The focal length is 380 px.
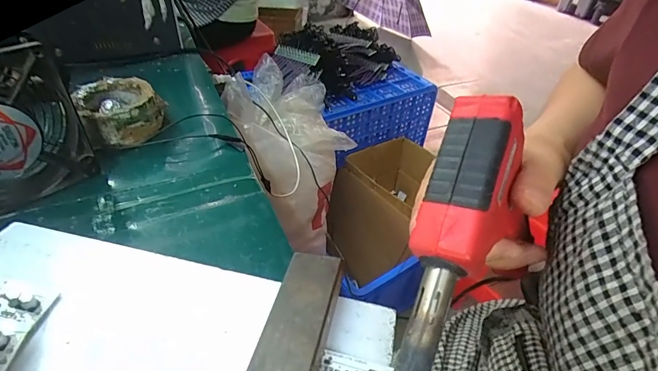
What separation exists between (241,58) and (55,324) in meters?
1.27

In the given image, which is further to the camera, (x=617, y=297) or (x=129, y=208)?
(x=129, y=208)

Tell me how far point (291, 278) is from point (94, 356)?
0.10 metres

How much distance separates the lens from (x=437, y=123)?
173.4 cm

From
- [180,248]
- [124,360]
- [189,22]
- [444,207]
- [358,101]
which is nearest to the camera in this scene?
[444,207]

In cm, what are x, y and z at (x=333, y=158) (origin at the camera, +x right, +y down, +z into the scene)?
(1.1, -6.3, 88.0)

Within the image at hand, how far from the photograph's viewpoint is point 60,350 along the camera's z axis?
189mm

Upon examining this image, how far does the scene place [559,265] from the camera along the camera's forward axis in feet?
0.64

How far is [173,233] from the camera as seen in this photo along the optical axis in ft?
0.96

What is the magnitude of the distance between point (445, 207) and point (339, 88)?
1.00m

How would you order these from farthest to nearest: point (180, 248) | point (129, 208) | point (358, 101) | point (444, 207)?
1. point (358, 101)
2. point (129, 208)
3. point (180, 248)
4. point (444, 207)

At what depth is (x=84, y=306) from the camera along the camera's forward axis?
20.8cm

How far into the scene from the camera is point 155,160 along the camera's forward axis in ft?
1.17

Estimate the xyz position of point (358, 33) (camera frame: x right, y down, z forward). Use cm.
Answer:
(9.5, -49.0, 121.9)

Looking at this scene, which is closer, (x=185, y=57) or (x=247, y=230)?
(x=247, y=230)

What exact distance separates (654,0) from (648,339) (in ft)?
0.59

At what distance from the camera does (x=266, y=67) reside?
32.25 inches

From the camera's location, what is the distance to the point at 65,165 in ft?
1.04

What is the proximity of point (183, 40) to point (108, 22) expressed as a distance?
0.307 feet

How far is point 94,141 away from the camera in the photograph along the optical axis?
1.169 ft

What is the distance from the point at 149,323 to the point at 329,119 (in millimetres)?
900

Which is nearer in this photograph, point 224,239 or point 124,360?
point 124,360

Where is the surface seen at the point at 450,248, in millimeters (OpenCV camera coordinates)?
(47, 24, 148)
